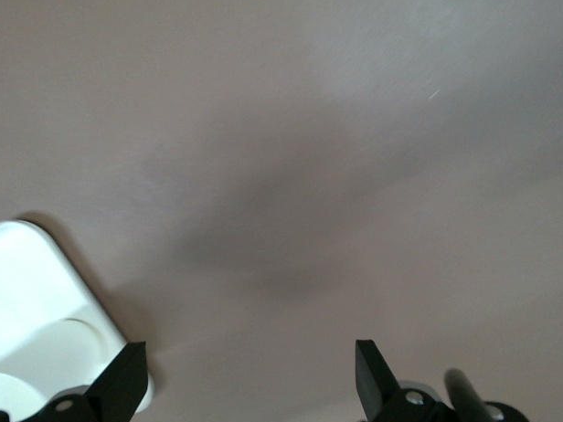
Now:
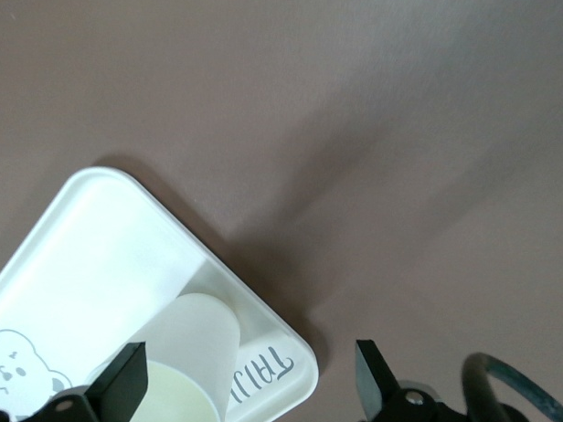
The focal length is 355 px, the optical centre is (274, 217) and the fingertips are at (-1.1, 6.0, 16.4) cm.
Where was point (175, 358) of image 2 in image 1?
[37, 376]
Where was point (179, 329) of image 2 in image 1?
[45, 348]
